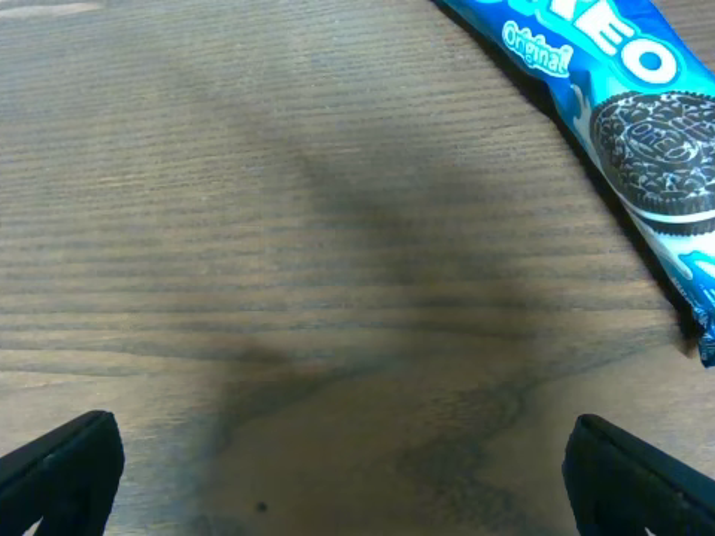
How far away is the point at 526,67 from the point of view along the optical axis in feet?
0.537

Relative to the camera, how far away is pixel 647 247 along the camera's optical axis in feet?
0.523

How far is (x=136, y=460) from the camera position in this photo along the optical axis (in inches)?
5.98

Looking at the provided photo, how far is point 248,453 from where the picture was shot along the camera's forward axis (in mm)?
149

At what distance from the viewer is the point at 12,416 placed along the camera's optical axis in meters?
0.161

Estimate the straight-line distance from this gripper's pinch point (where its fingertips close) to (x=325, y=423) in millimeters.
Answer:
57

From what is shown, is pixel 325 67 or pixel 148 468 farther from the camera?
pixel 325 67

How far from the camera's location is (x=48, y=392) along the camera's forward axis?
0.534 feet

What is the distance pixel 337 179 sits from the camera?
0.181 metres

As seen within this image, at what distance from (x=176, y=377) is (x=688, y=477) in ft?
0.463

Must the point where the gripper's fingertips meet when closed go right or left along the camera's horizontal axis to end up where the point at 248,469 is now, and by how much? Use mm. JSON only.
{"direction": "left", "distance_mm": 29}

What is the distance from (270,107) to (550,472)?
0.164 metres

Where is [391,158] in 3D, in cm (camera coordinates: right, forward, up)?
(1.2, 18.1, 4.1)

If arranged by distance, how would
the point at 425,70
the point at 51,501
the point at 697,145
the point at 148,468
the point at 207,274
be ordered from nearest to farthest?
the point at 51,501, the point at 697,145, the point at 148,468, the point at 207,274, the point at 425,70

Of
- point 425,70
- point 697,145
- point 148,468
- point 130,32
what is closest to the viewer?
point 697,145

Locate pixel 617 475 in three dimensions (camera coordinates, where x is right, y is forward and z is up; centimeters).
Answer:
(4.2, 7.9, -3.3)

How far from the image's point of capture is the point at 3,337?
0.172 m

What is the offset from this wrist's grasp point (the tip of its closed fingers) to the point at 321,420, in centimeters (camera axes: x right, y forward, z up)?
(-0.7, 5.6, -1.4)

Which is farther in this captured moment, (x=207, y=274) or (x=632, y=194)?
(x=207, y=274)

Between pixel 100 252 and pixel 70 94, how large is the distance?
0.084 metres

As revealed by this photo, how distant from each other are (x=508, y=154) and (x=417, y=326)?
0.237ft

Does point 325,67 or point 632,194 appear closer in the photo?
point 632,194

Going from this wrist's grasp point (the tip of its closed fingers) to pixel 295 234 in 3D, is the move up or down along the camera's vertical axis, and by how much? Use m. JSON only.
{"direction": "up", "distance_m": 0.046}

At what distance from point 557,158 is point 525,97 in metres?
0.029

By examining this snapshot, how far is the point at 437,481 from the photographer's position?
5.57 inches

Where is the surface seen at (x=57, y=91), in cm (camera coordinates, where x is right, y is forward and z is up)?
(-13.6, 21.2, 8.0)

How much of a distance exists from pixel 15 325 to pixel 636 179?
212 mm
